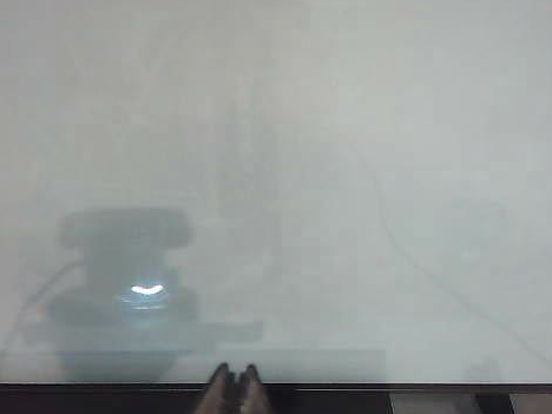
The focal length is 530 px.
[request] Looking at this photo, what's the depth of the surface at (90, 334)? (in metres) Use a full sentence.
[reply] In camera coordinates, the surface at (90, 334) has a depth of 0.470 metres.
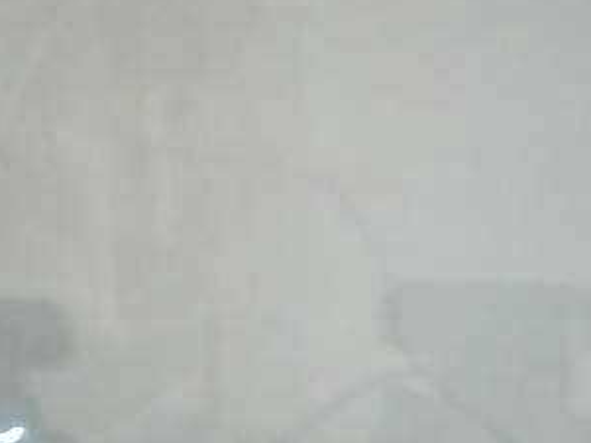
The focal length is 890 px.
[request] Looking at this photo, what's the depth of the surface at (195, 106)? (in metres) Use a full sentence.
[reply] In camera coordinates, the surface at (195, 106) has a depth of 0.309 metres.
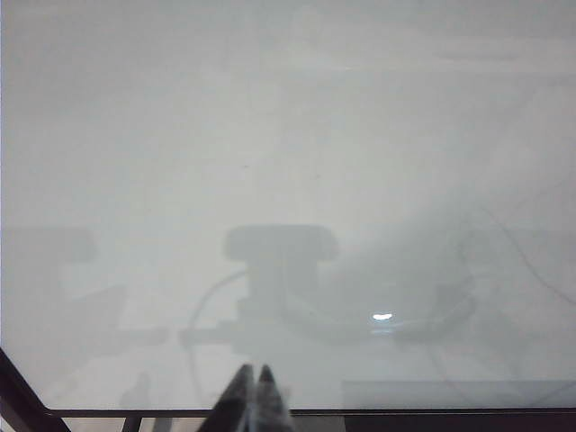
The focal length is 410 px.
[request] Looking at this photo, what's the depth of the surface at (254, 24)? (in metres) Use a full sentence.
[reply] In camera coordinates, the surface at (254, 24) has a depth of 0.217 metres.
